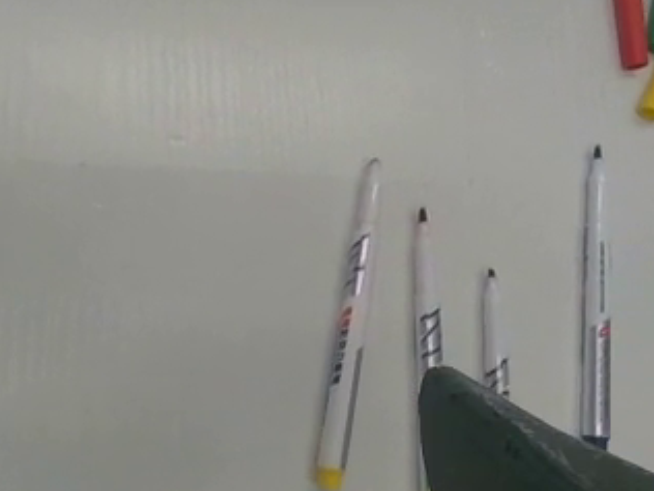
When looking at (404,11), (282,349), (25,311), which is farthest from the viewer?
(404,11)

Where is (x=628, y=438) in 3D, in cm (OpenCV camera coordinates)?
(12.9, 8.3, 36.4)

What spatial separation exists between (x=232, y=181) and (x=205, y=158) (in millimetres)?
13

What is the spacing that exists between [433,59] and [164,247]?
0.146m

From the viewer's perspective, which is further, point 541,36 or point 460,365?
point 541,36

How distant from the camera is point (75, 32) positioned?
11.42 inches

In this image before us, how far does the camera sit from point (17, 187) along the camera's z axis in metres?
0.274

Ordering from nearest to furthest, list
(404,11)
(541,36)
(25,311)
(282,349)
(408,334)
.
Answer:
1. (25,311)
2. (282,349)
3. (408,334)
4. (404,11)
5. (541,36)

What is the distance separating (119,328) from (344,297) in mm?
89

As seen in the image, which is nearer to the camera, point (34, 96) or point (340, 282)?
point (34, 96)

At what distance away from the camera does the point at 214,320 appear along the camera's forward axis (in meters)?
0.296

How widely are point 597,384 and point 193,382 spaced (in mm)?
174

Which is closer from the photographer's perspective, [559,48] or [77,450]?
[77,450]

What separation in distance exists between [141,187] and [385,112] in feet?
0.357

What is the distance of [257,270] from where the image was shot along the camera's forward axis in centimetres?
30.5

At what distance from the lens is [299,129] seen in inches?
12.66

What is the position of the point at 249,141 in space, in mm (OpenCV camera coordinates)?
(-31, -40, 312)

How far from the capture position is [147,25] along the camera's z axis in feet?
0.991

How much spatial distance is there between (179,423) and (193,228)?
0.071m

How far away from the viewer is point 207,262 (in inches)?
11.73

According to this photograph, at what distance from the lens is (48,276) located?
273 mm

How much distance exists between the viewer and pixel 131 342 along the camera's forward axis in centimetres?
28.2

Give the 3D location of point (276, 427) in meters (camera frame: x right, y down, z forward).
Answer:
(-0.019, 0.068, 0.299)
